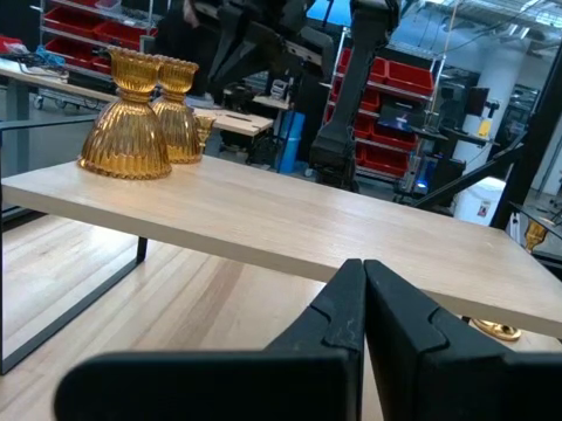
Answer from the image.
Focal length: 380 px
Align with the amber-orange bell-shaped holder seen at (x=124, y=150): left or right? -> Left, judging by the image.
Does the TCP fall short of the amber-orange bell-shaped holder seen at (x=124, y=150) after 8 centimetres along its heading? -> Yes.
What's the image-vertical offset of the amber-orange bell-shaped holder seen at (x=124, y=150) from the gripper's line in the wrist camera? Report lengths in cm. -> 0.3 centimetres up in the wrist view.
